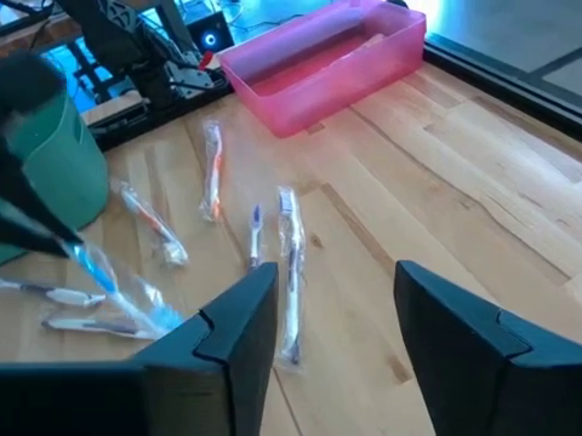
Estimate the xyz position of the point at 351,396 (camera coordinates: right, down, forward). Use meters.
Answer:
(0.043, 0.127, 0.278)

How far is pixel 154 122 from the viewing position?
24.99 inches

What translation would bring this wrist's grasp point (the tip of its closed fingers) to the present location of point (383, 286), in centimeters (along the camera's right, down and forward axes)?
(6.3, 4.0, 22.1)

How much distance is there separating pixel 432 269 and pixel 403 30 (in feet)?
1.079

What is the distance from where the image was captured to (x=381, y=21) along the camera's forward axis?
0.595 metres

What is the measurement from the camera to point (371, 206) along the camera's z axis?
0.394 m

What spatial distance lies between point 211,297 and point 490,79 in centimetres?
40.4

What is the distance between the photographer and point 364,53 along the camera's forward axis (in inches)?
19.35

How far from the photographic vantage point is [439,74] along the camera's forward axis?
1.709 feet

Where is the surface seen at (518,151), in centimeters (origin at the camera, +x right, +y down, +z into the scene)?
(23.1, -6.7, 38.8)

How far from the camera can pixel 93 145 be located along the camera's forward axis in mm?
536

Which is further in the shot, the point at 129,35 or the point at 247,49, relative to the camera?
the point at 247,49

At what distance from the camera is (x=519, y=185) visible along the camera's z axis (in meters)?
0.360

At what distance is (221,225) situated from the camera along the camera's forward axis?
0.436 meters

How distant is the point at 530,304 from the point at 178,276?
31.4 centimetres

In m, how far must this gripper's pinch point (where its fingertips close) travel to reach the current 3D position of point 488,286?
0.242

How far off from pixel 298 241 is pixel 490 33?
2.434 metres

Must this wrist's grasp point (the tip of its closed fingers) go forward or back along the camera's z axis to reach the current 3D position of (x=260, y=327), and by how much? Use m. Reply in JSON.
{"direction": "back", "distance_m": 0.028}

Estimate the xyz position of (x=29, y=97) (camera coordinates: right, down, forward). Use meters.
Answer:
(-0.164, -0.076, 0.251)

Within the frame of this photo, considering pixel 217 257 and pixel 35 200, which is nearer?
pixel 35 200

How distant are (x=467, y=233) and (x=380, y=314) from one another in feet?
0.359

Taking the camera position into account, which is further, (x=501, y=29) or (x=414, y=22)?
(x=501, y=29)

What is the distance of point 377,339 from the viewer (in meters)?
0.300

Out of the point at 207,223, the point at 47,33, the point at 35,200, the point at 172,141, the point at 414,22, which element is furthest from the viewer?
the point at 47,33

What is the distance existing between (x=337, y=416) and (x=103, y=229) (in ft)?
1.193

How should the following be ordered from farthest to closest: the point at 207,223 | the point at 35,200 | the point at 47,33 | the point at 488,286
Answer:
the point at 47,33 → the point at 207,223 → the point at 488,286 → the point at 35,200

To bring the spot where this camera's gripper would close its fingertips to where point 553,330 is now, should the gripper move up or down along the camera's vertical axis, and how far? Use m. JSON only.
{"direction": "down", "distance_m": 0.061}
